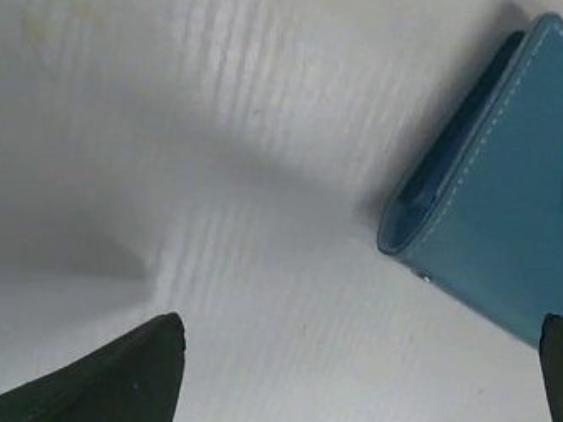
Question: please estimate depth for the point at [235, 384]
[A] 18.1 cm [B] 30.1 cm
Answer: [A] 18.1 cm

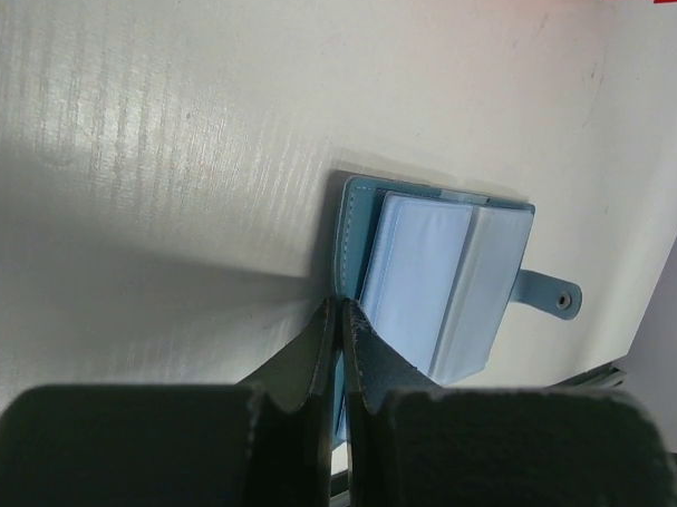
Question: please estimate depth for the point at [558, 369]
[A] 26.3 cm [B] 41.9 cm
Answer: [B] 41.9 cm

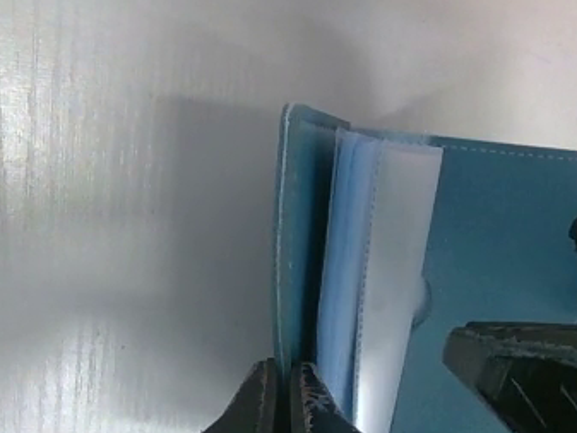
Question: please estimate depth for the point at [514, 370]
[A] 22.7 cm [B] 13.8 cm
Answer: [B] 13.8 cm

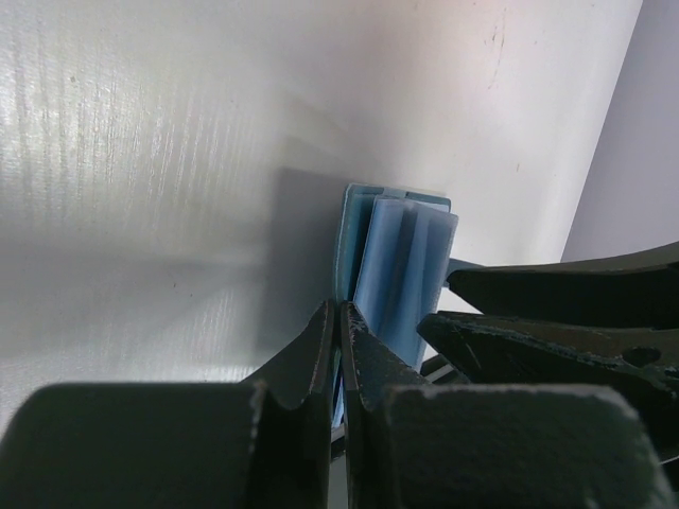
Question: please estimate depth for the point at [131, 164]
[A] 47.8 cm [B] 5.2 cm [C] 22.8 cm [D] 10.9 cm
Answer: [D] 10.9 cm

